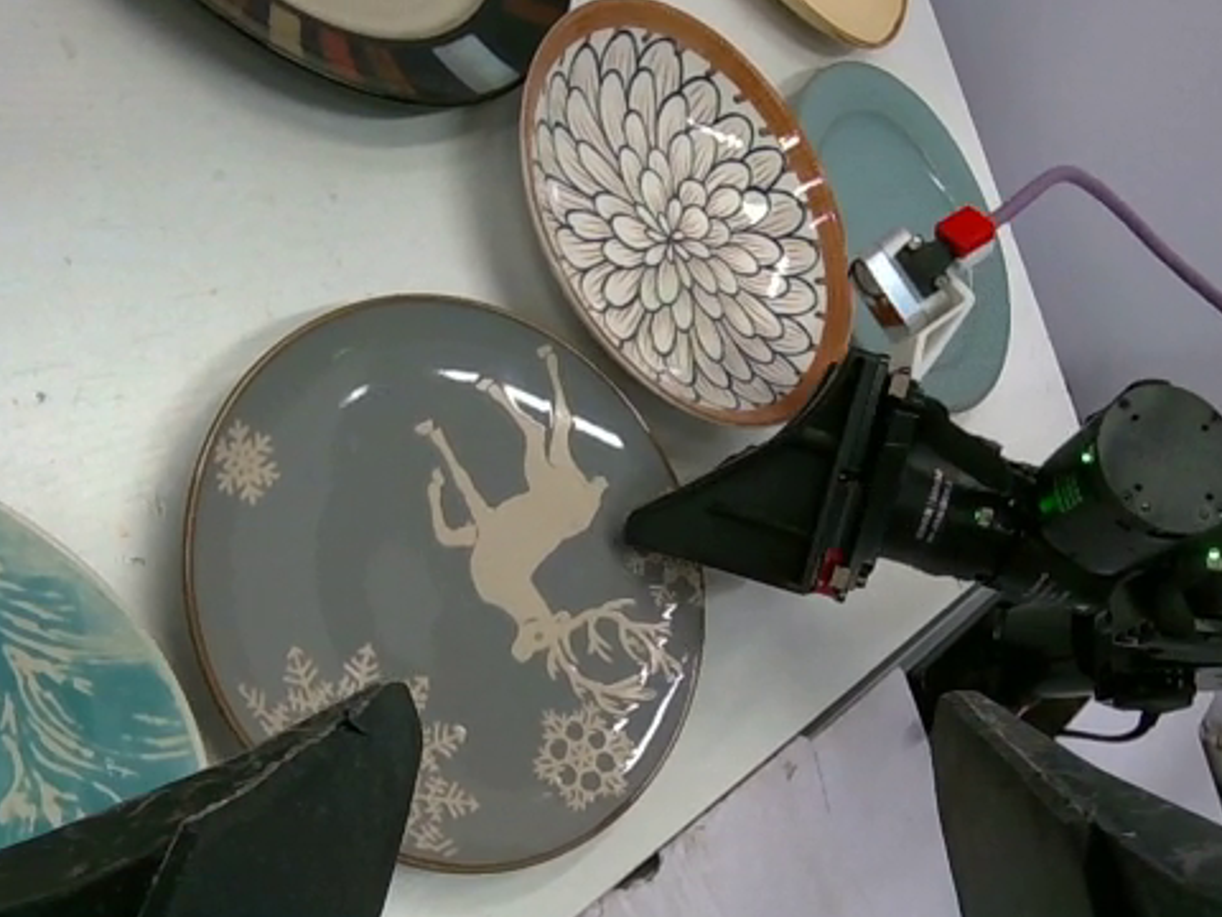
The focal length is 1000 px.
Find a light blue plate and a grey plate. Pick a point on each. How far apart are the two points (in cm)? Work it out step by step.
Light blue plate: at (897, 174), depth ≈ 63.9 cm
Grey plate: at (406, 513), depth ≈ 37.0 cm
Offset in the image plane ≈ 33.5 cm
Depth offset = 63.9 - 37.0 = 26.9 cm
Distance = √(offset in the image plane² + depth offset²) = √(33.5² + 26.9²) = 43.0 cm
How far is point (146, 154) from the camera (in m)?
0.329
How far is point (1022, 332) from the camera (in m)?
0.740
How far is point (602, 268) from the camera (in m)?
0.457
